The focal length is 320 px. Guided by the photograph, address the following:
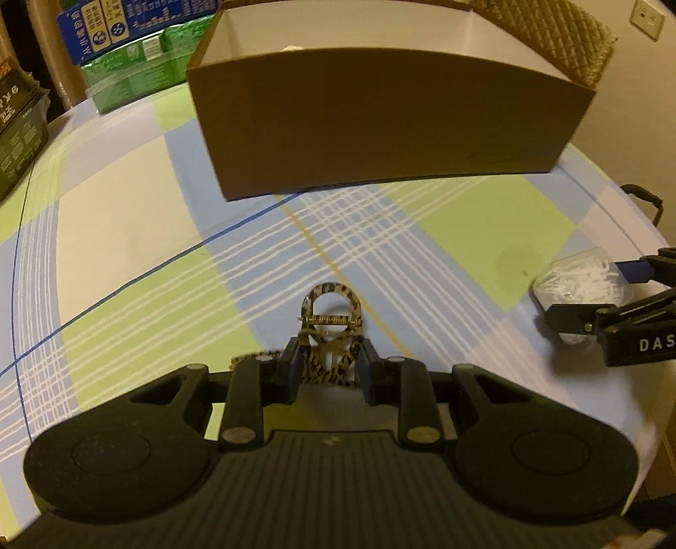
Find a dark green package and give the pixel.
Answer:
(17, 123)

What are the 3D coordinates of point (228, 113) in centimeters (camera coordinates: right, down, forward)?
(-6.6, -9.9, 17.6)

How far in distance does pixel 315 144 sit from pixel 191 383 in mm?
183

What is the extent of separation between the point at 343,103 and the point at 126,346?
0.733 ft

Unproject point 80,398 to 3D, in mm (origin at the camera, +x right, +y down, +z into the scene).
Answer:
(-181, 94, 159)

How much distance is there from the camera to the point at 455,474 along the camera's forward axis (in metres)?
0.048

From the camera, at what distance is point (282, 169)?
229mm

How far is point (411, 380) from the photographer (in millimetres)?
87

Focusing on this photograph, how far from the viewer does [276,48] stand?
1.110ft

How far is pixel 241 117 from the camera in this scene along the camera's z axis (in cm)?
18.0

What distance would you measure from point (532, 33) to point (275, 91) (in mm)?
313

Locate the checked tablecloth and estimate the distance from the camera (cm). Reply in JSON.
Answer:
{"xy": [127, 237], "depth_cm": 22.9}

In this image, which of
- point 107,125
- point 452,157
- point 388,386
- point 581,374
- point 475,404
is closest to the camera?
point 475,404

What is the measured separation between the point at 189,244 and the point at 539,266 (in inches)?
11.16

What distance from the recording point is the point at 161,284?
209 millimetres

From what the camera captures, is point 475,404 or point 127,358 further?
point 127,358

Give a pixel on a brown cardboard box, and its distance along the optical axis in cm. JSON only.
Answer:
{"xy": [380, 123], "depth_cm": 20.5}

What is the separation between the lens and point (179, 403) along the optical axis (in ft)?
0.225

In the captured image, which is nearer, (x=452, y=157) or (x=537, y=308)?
(x=537, y=308)

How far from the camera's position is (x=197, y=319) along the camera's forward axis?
0.197 meters

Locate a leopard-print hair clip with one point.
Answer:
(332, 327)

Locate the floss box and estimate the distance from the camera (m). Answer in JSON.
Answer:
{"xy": [579, 283], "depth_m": 0.174}
